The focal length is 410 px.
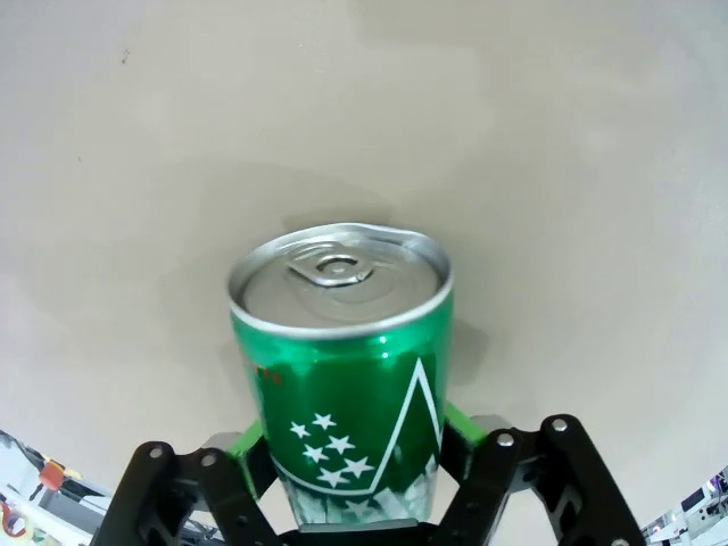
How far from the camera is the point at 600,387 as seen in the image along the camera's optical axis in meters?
0.150

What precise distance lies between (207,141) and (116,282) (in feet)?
0.244

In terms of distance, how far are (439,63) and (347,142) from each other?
1.27 inches

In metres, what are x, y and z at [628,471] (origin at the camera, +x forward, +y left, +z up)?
(0.192, -0.160, -0.115)

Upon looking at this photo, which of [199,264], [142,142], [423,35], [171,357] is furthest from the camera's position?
[171,357]

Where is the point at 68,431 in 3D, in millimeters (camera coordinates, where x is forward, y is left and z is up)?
(227, 214, -109)

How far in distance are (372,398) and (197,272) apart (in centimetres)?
7.7

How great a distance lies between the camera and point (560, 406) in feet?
0.521

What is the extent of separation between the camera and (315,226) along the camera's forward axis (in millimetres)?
120

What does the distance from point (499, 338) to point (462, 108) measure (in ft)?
0.264

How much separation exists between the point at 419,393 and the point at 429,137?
0.067m

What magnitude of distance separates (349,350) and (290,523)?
0.213 meters

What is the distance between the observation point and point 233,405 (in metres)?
0.176

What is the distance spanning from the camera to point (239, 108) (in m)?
0.101

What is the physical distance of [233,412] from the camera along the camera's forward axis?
0.588 feet

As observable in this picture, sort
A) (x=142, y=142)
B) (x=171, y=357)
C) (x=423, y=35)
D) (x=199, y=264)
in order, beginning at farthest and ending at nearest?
1. (x=171, y=357)
2. (x=199, y=264)
3. (x=142, y=142)
4. (x=423, y=35)

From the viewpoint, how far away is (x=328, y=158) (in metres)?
0.108

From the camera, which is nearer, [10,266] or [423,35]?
[423,35]

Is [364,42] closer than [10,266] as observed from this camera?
Yes

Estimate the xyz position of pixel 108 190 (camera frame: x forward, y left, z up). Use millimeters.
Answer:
(118, 87, 31)

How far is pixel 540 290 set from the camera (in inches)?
4.95

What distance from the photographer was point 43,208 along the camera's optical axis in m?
0.124

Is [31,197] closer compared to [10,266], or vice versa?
[31,197]
